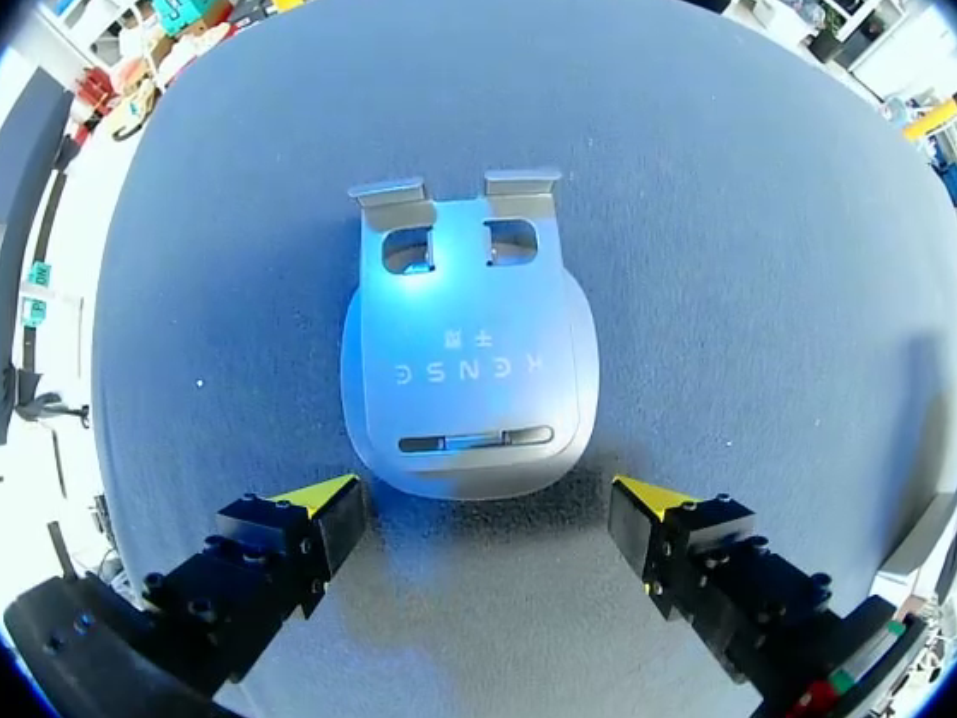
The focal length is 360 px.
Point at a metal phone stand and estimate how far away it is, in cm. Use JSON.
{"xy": [469, 362], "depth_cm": 9.5}
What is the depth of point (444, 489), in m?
0.11
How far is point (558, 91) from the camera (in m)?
0.12
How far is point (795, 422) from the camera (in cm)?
11.5
